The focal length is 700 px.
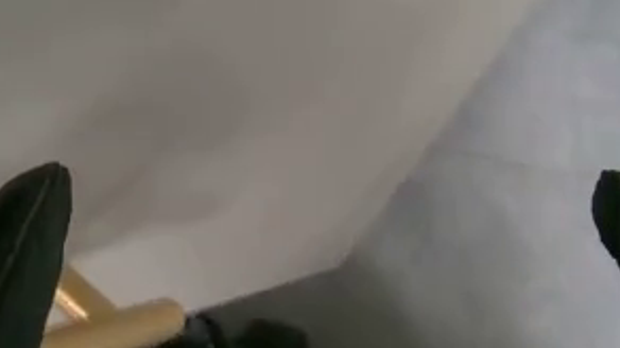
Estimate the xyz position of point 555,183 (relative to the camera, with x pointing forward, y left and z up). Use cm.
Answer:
(69.5, -24.3, -1.0)

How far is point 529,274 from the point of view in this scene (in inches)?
27.25

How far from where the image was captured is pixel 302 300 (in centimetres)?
75.4

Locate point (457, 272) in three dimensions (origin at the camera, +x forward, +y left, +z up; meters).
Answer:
(0.710, -0.150, -0.102)

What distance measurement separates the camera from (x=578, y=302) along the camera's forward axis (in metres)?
0.678

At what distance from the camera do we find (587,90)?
0.697 meters

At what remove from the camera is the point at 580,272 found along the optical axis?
0.680 metres

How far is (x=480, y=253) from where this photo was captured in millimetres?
706

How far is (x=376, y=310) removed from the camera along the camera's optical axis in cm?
72.8

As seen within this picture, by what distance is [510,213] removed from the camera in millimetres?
703

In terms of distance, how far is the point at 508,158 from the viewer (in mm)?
709
